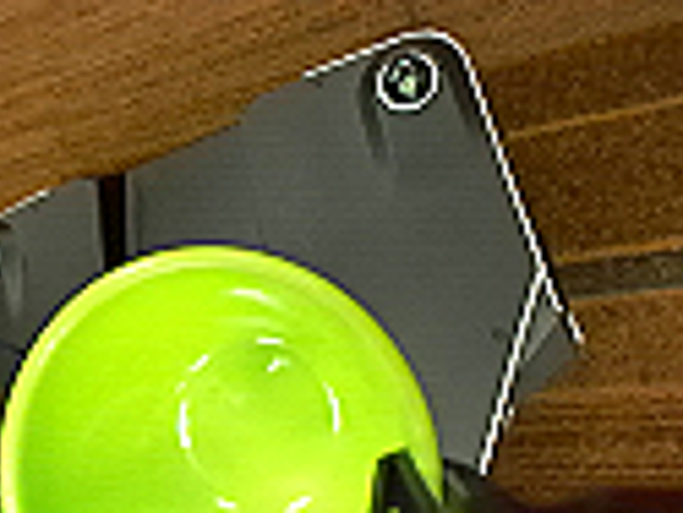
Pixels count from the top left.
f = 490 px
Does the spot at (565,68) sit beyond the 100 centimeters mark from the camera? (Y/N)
N.
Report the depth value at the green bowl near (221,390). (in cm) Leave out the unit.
17
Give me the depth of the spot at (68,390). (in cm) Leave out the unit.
15
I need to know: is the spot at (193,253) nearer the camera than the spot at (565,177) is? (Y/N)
Y.
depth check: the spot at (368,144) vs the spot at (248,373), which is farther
spot at (368,144)
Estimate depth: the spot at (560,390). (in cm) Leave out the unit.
62
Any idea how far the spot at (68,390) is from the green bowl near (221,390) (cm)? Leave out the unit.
5
